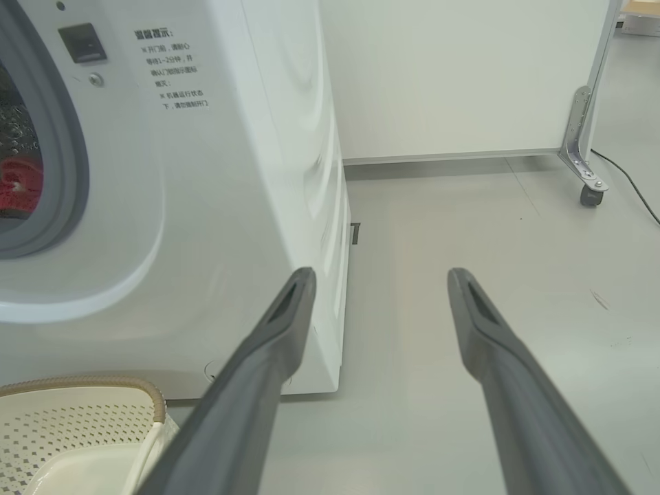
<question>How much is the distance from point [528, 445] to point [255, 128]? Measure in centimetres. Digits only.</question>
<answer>22.8</answer>
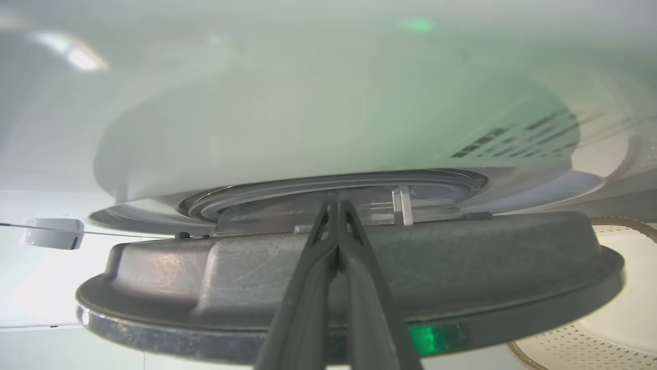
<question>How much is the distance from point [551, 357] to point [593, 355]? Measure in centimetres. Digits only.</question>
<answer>5.5</answer>
